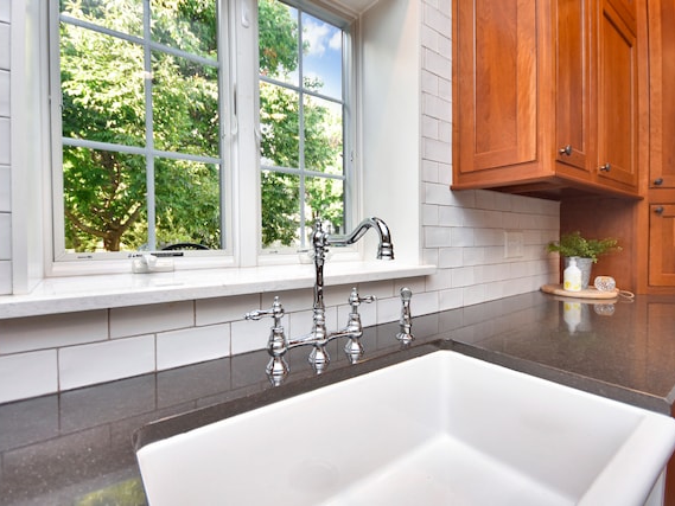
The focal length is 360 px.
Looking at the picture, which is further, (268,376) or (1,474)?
(268,376)

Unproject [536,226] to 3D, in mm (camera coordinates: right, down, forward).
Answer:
(1031, -135, 1885)

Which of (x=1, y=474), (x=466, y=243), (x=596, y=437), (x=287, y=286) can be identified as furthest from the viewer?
(x=466, y=243)

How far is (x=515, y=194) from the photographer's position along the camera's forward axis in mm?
1737

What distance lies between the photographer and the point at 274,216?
4.10 ft

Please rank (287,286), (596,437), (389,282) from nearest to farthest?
1. (596,437)
2. (287,286)
3. (389,282)

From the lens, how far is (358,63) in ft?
4.88

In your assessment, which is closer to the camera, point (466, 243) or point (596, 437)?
point (596, 437)

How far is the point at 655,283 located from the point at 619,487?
180 centimetres

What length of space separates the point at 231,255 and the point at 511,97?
106cm

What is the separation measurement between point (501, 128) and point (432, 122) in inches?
9.3

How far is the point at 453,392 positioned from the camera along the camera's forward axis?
3.10ft

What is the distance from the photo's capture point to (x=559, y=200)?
2026mm

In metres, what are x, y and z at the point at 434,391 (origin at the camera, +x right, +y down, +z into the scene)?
(0.25, 0.36, 0.95)

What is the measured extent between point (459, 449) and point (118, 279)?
3.10 feet

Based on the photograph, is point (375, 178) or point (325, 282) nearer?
point (325, 282)

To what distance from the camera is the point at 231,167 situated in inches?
44.4

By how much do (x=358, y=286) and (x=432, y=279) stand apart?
14.1 inches

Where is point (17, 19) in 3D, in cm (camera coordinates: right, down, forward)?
(-56, -41, 62)

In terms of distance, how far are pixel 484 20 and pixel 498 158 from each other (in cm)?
51

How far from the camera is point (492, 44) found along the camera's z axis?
50.1 inches

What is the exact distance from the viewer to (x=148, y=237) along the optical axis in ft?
3.31

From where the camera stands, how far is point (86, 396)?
2.20ft
